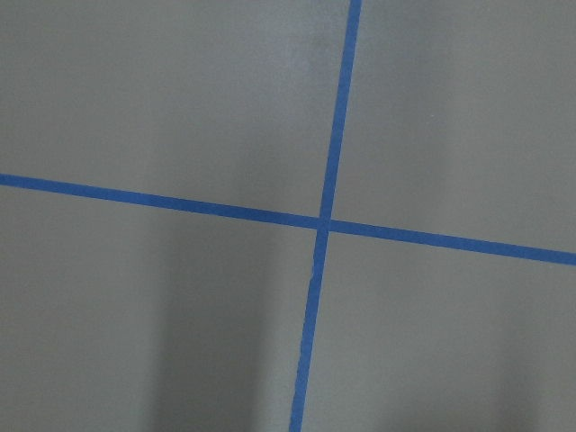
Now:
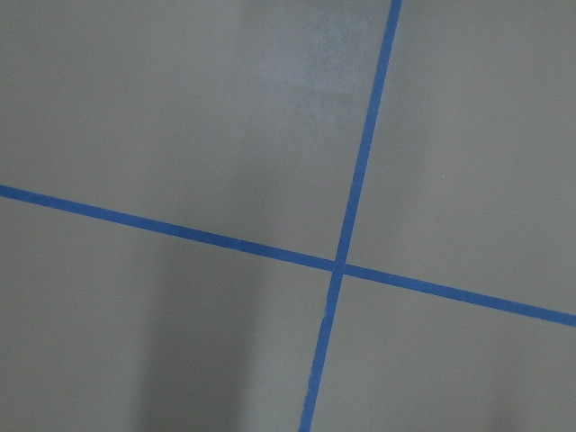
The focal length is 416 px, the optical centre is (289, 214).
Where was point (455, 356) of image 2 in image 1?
[457, 309]
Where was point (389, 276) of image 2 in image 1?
[378, 229]
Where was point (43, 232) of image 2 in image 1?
[13, 213]
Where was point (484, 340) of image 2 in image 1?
[487, 290]
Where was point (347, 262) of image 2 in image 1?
[332, 218]
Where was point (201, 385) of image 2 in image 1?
[188, 357]
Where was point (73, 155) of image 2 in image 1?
[35, 129]
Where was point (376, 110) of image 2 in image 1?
[353, 49]
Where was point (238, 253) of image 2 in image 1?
[216, 218]
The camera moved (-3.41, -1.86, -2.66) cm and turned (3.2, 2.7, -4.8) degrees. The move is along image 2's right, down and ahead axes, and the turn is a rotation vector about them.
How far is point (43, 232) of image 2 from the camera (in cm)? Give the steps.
Same point in image 1: (13, 213)
Lens distortion: small
Without the rotation = (13, 213) rotated by (-3.2, -2.7, 4.8) degrees = (-16, 212)
Disparity in x = -16 - 43 = -59 px
Pixels from centre = -16 - 289 = -305 px
Depth = (focal length · move right - pixels from centre · move ahead) / disparity = (416 · (-3.41) - (-305) · (-2.66)) / (-59) = (-1418.56 - 811.3) / (-59) = -2229.86 / (-59) = 37.8 cm
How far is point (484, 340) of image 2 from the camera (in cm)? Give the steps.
Same point in image 1: (487, 290)
Lens distortion: small
Without the rotation = (487, 290) rotated by (-3.2, -2.7, 4.8) degrees = (458, 328)
Disparity in x = 458 - 484 = -26 px
Pixels from centre = 458 - 289 = 169 px
Depth = (focal length · move right - pixels from centre · move ahead) / disparity = (416 · (-3.41) - 169 · (-2.66)) / (-26) = (-1418.56 - (-449.54)) / (-26) = -969.02 / (-26) = 37.3 cm
